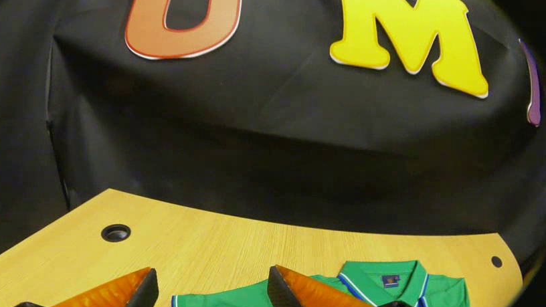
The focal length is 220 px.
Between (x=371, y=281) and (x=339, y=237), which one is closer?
(x=371, y=281)

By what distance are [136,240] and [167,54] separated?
0.368 metres

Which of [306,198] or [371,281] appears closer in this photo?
[371,281]

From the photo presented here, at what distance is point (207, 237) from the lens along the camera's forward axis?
0.310 meters

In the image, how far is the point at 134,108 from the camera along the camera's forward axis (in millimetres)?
353

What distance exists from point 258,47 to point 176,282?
41.5 centimetres

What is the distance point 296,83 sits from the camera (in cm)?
32.9

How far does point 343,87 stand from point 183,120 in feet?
0.946

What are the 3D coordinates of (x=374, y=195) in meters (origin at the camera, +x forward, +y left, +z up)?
(0.383, -0.205, -0.089)

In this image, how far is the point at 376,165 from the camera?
35.9 centimetres

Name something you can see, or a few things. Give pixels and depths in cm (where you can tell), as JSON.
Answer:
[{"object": "collar", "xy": [389, 281]}, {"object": "black cloth wall", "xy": [255, 135], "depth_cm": 36.2}]

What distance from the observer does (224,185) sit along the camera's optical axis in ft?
1.331

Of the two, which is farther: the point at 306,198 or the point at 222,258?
the point at 306,198

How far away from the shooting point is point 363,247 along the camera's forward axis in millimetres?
337

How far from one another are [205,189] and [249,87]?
0.796 feet

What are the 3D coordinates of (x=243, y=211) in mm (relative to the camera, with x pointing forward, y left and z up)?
(424, 56, -136)

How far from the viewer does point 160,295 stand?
7.12 inches

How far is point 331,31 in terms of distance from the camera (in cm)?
30.2
